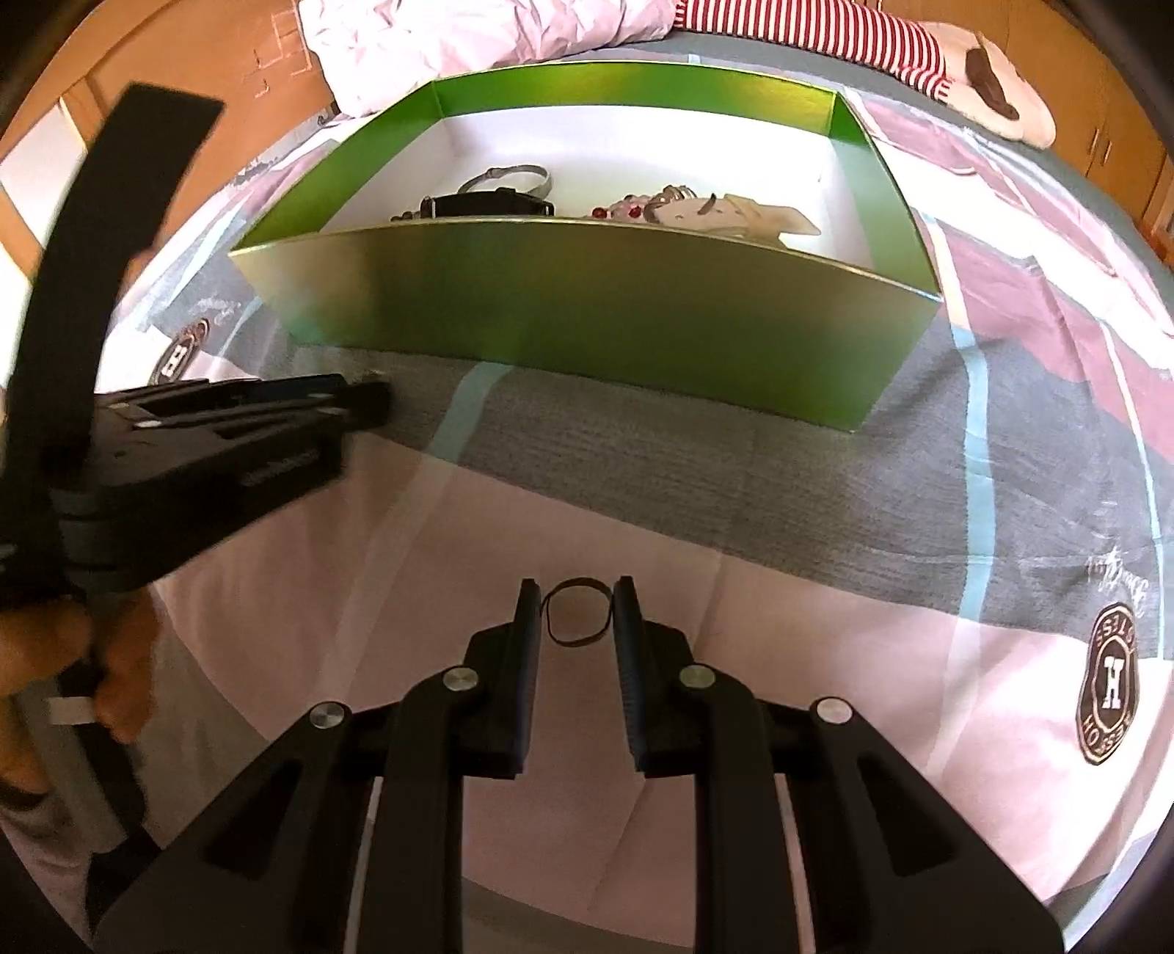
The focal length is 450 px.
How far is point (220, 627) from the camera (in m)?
0.14
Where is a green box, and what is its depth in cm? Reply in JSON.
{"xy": [780, 329], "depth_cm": 11.4}
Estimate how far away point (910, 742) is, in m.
0.10
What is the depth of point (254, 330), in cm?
21.6
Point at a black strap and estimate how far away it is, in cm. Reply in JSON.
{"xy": [577, 581], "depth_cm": 13.6}
